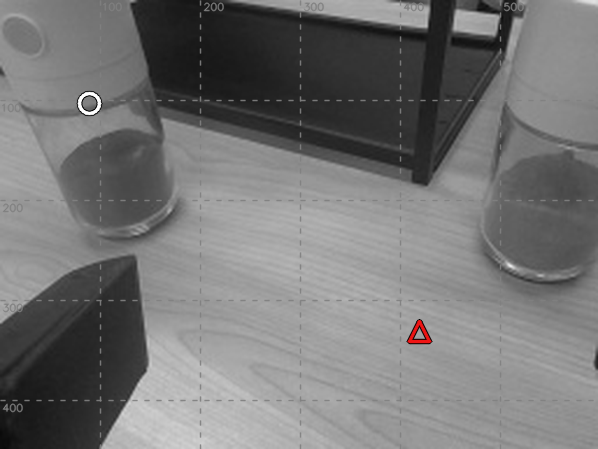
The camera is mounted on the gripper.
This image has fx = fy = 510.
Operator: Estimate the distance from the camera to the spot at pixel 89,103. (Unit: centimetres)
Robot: 21.0 cm
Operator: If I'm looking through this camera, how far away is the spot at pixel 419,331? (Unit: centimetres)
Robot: 20.6 cm
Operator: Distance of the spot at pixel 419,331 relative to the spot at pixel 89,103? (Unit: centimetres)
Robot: 16.4 cm
